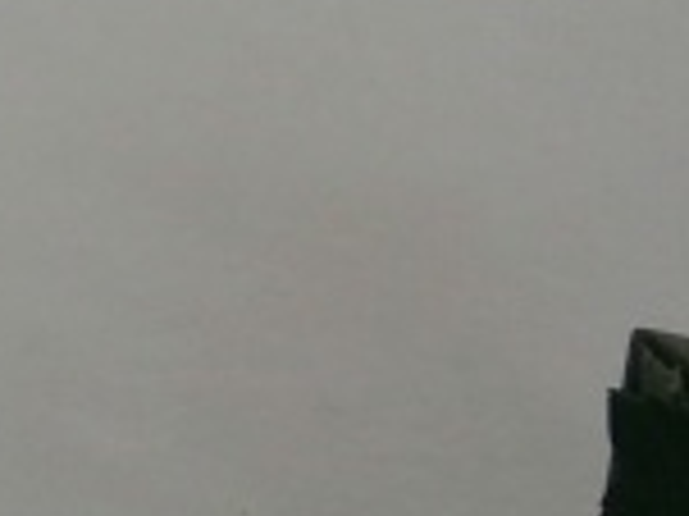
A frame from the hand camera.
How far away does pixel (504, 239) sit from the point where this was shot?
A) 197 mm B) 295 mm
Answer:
A)
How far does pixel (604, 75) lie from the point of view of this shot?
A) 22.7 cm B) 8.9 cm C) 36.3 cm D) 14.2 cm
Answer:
A)
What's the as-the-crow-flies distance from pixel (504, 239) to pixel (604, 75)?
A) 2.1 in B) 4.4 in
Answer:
A)
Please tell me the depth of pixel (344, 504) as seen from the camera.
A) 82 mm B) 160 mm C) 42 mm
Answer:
B)
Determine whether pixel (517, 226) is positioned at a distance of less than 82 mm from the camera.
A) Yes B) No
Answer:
B)
